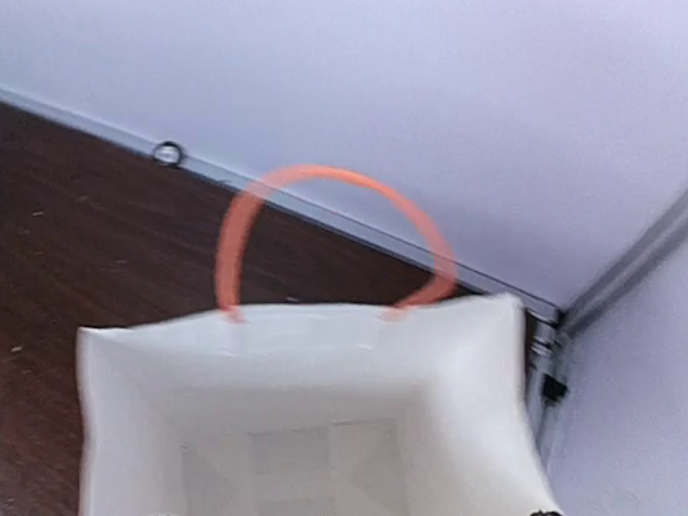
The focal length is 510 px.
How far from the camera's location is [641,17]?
0.29 metres

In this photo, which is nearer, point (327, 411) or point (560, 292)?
point (327, 411)

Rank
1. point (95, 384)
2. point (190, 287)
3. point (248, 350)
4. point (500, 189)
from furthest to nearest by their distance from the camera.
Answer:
point (190, 287), point (500, 189), point (248, 350), point (95, 384)

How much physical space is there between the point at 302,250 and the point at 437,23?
0.29m

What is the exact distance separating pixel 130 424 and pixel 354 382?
0.15m

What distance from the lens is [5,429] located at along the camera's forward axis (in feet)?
1.34

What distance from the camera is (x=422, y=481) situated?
41.1 cm

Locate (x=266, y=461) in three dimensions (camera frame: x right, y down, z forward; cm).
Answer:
(-7.2, 18.8, 43.7)

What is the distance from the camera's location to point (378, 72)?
43.2 cm

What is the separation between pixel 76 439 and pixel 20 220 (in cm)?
28.8

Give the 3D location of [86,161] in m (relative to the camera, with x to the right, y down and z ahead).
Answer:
(-0.336, -0.129, 0.596)

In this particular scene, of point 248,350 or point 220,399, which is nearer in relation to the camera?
point 248,350

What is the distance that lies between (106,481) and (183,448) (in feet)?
0.83

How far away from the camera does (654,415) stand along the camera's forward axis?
0.35 meters

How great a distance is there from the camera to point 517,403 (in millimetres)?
230

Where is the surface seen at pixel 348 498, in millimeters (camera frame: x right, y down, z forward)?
(4, 221, 428)

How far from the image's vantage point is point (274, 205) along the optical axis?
594mm

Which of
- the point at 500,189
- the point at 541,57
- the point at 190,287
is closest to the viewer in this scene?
the point at 541,57

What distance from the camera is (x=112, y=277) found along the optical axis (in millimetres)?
515

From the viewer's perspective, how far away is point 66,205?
1.826ft

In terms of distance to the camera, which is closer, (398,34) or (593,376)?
(398,34)

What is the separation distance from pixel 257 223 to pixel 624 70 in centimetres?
41.4

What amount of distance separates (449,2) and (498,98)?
3.73 inches
